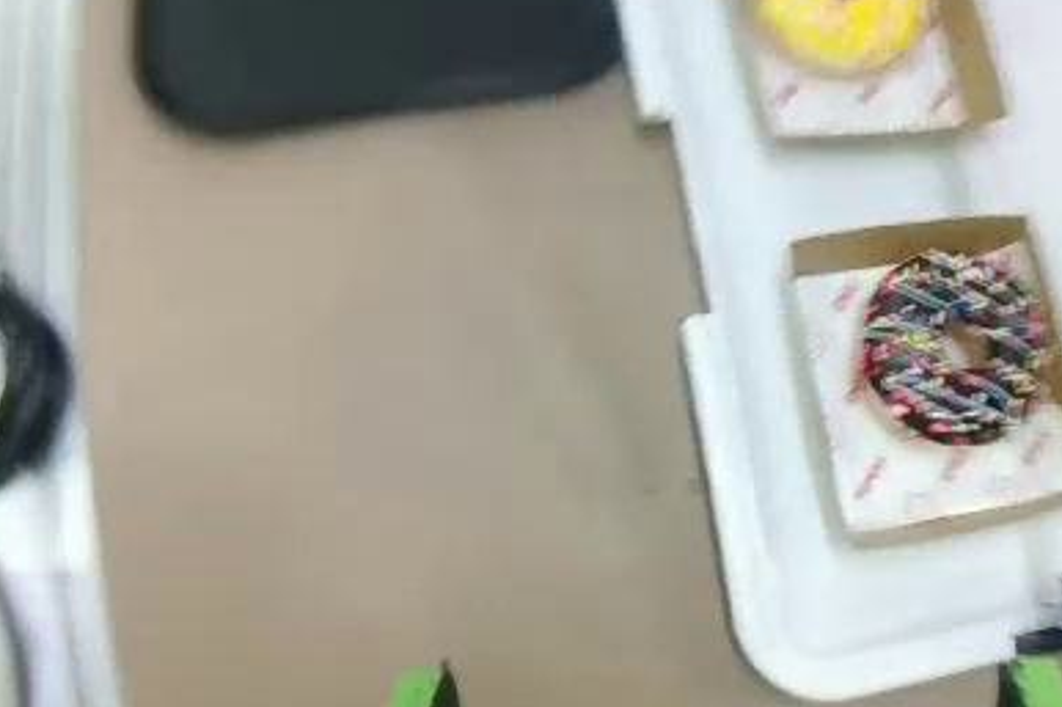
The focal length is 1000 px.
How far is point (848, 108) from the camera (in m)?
0.444
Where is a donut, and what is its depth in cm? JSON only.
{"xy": [942, 295], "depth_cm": 41.5}
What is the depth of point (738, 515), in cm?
41.0
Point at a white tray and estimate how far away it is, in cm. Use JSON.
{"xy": [837, 620], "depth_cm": 40.7}
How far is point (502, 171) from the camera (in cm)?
44.9
